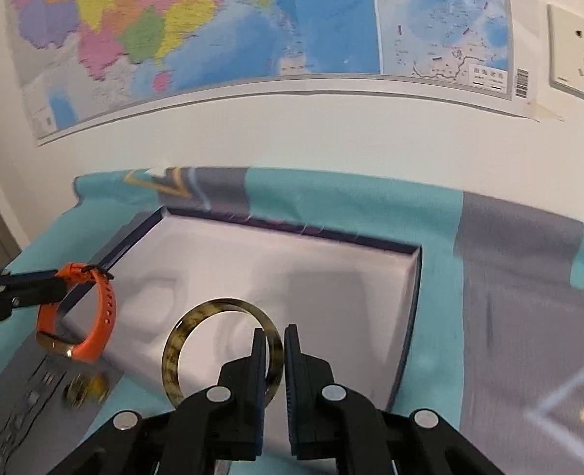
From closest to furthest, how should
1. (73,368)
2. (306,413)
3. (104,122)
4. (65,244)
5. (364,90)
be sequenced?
1. (306,413)
2. (73,368)
3. (364,90)
4. (65,244)
5. (104,122)

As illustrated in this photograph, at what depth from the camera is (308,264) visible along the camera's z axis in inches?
10.99

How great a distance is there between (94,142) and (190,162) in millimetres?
243

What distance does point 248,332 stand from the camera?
22.5 centimetres

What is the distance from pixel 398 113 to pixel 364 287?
17.6 centimetres

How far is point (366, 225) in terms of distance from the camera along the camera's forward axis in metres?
0.331

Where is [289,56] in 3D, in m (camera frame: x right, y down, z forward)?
(0.000, -0.191, 0.274)

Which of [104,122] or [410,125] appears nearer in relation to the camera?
[410,125]

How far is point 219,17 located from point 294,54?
101 mm

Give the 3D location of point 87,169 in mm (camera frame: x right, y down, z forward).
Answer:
(-421, -153, 508)

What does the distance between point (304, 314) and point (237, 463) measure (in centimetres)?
12.5

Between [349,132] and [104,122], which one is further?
[104,122]

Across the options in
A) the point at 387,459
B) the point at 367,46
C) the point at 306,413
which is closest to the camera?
the point at 387,459

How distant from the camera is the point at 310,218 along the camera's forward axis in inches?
14.02

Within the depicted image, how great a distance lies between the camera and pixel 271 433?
158 mm

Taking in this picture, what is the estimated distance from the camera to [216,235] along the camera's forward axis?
1.070 ft

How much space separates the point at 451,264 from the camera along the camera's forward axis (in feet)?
0.825

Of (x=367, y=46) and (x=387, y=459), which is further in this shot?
(x=367, y=46)

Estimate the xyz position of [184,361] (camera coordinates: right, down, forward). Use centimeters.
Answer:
(-8.3, 9.5, 20.7)

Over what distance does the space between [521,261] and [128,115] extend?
570 mm

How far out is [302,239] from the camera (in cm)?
28.9

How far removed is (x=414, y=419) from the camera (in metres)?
0.059

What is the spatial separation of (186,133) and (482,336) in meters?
0.413
